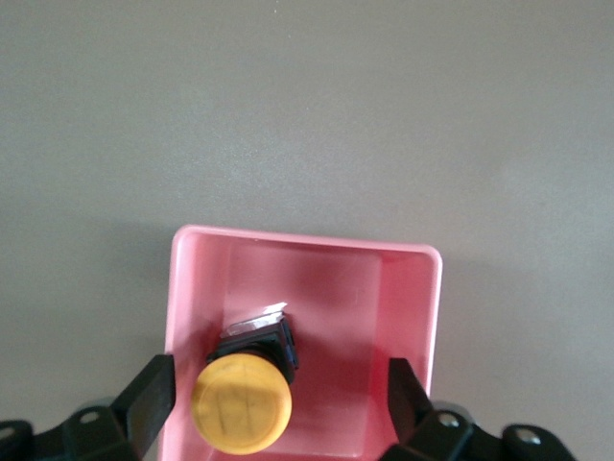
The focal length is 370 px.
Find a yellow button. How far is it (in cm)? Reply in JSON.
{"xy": [242, 399], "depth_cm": 14.1}
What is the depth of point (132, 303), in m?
0.219
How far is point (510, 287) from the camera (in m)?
0.223
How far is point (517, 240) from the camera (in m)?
0.221
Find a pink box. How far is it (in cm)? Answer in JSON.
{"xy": [361, 298], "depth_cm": 22.0}
